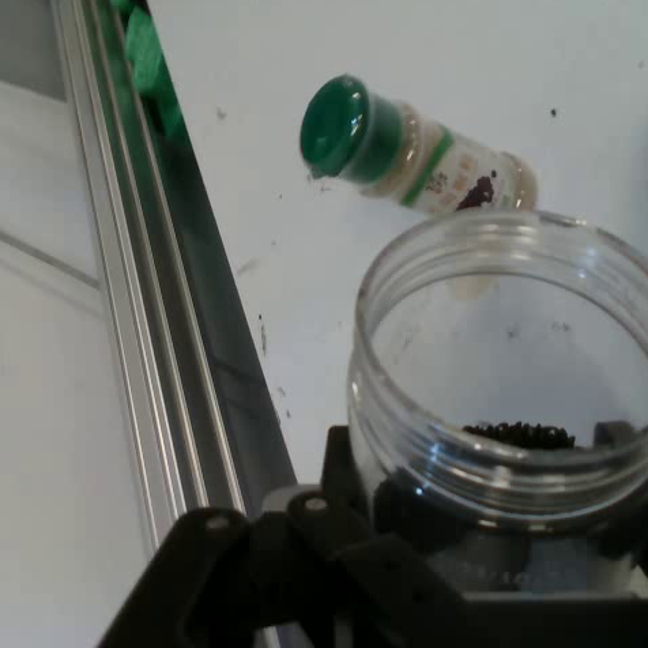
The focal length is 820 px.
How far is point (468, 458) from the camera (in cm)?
13.6
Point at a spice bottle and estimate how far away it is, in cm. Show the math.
Position in the image: (414, 149)
Endpoints: (398, 203), (438, 122)
Size in the image = sqrt((438 - 398)^2 + (203 - 122)^2) = 90 px
Actual size: about 3.5 cm
Depth = focal length * actual size / size in the image = 820 * 3.5 / 90 = 31.9 cm
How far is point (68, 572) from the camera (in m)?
0.58
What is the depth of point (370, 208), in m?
0.44
